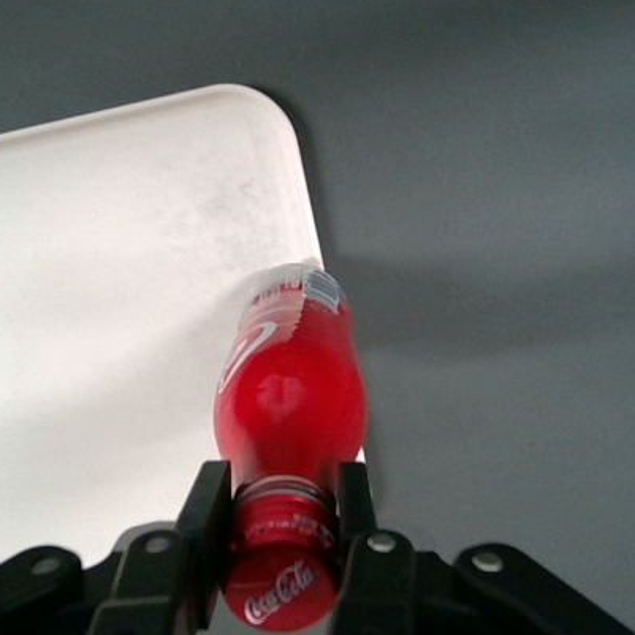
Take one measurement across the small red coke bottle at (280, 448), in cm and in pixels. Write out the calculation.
True size ≈ 4.1 cm
Edges: (219, 448), (358, 448)
Size in pixels = 358 - 219 = 139 px
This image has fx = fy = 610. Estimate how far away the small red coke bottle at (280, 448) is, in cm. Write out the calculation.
Distance from the camera = focal length · true size / size in pixels = 610 · 4.1 / 139 = 18.0 cm
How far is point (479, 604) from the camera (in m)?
0.10
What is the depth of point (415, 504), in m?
0.36
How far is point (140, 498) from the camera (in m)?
0.36
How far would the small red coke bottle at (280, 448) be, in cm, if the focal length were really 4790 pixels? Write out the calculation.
Distance from the camera = focal length · true size / size in pixels = 4790 · 4.1 / 139 = 141.3 cm
